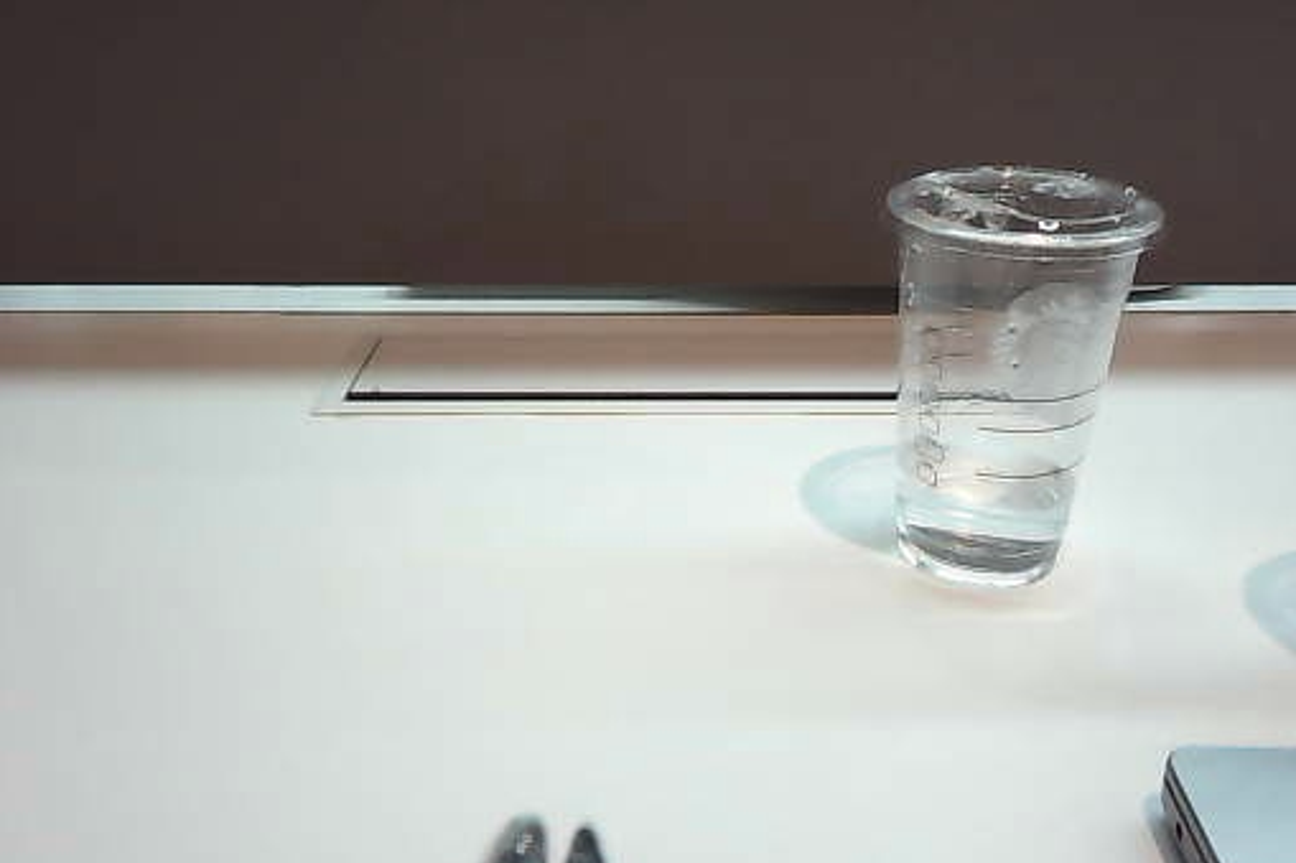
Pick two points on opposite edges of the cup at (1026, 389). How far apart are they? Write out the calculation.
True size ~ 16.2 cm
Endpoints: (1026, 169), (1026, 581)
Size in the image = 581 - 169 = 412 px
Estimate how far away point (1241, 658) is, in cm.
41.4
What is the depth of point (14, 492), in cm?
51.8
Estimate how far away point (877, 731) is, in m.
0.376
